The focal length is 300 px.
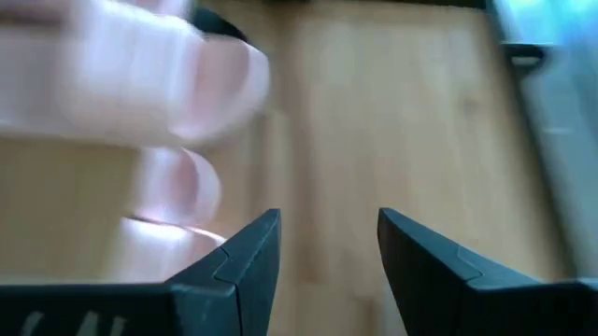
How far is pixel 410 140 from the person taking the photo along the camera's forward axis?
44.5 centimetres

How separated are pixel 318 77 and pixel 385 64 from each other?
0.378 feet

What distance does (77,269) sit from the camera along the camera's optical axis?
0.283 meters

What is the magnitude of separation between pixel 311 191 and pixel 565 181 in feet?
1.288

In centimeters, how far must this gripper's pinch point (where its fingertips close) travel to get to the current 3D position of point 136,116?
17.3

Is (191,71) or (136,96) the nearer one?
(136,96)

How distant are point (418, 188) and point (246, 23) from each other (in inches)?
14.22

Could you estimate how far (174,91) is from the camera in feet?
0.707

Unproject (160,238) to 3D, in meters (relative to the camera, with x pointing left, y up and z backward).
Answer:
(0.149, -0.072, -0.310)

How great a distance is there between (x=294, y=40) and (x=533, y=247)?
1.511ft

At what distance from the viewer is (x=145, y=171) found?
0.333 meters

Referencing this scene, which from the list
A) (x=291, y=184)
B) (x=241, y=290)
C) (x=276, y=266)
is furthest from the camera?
(x=291, y=184)

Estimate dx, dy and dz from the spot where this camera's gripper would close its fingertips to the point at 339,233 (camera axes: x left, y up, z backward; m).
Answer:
(-0.034, -0.065, -0.278)

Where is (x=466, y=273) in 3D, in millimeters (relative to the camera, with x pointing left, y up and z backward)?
(-34, -22, -62)

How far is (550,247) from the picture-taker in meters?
0.418

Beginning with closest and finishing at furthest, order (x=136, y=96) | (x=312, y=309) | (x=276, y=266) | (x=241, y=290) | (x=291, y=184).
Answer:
(x=241, y=290) < (x=276, y=266) < (x=136, y=96) < (x=312, y=309) < (x=291, y=184)

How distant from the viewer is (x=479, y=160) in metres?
0.449

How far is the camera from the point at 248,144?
410mm

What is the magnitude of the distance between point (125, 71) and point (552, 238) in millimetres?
545

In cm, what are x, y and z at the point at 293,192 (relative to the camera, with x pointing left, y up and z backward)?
(1.4, -3.2, -39.6)

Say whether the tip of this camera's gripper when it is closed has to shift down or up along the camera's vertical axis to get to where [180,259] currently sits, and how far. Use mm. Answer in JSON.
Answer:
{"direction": "down", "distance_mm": 76}

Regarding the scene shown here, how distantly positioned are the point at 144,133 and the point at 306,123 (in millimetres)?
246

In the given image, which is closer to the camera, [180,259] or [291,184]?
[180,259]

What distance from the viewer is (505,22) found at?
0.542 meters

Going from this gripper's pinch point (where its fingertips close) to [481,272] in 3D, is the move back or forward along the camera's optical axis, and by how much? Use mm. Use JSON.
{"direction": "back", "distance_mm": 47}

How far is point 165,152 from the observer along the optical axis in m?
0.351

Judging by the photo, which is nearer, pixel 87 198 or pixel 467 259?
pixel 467 259
